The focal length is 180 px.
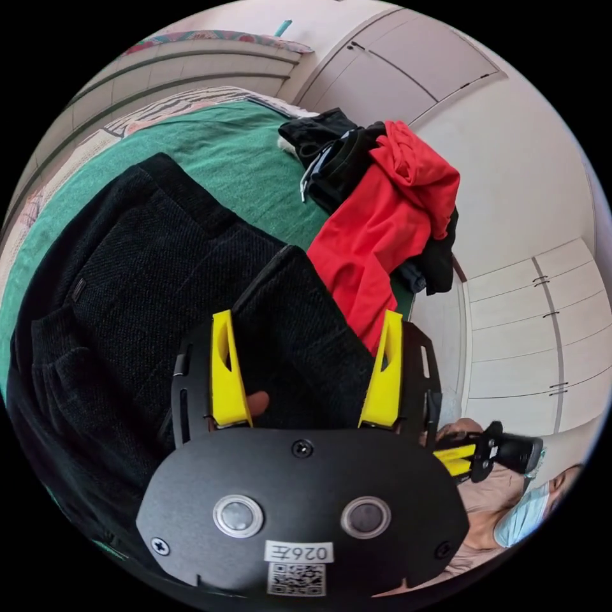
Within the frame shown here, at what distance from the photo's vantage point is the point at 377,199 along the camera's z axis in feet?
0.98

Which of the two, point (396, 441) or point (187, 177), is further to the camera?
point (187, 177)

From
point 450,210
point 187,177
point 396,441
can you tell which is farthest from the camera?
point 450,210

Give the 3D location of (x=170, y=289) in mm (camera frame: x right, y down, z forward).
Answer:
(-167, -26, 179)

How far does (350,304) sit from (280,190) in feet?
0.93

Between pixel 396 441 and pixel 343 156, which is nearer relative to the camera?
pixel 396 441

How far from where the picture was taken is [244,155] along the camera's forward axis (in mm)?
306

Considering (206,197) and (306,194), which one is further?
(306,194)

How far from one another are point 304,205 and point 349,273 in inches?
7.69

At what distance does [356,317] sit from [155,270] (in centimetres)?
30.3

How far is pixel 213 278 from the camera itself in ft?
0.69

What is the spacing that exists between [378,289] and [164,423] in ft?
1.19

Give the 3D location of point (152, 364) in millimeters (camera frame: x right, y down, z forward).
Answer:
(-178, 63, 153)

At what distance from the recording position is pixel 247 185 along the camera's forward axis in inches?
11.64

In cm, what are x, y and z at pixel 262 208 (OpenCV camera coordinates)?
(-8.7, -19.4, 30.3)

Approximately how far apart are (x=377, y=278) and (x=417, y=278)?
0.23m

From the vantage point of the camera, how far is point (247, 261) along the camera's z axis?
237 millimetres

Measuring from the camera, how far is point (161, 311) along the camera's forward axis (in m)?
0.17

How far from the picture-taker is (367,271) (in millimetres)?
296

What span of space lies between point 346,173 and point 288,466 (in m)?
0.38

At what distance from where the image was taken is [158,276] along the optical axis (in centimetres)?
17.2

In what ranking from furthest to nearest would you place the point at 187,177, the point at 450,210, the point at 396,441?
the point at 450,210, the point at 187,177, the point at 396,441

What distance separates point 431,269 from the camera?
39.2 cm
